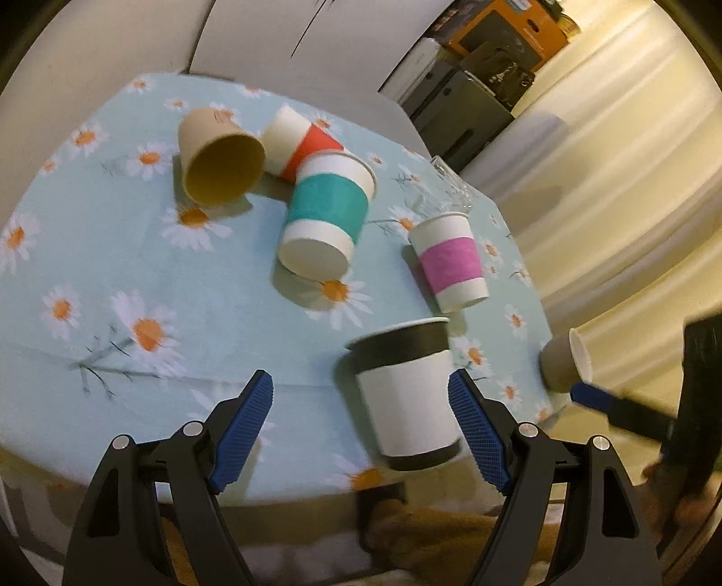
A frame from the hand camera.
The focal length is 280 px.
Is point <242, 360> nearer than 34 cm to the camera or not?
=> Yes.
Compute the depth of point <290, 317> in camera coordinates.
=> ~19.7 cm.
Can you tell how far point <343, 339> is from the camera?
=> ~21.1 cm.
